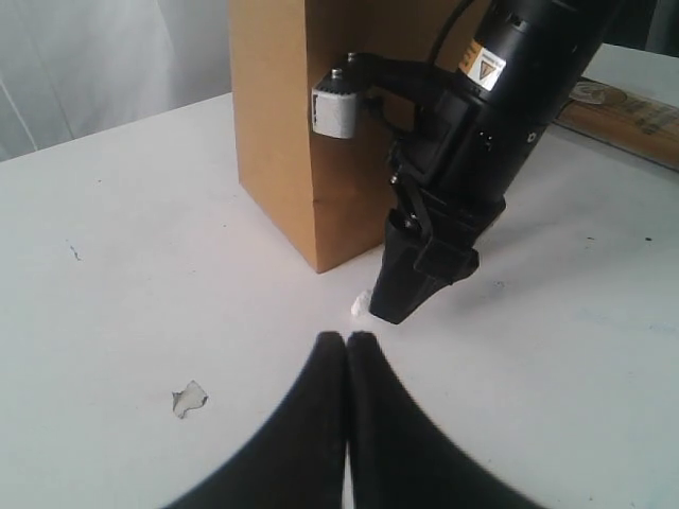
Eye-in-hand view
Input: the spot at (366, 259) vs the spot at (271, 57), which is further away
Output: spot at (366, 259)
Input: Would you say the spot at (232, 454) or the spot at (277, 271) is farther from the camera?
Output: spot at (277, 271)
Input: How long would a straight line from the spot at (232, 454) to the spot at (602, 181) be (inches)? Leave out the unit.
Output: 15.9
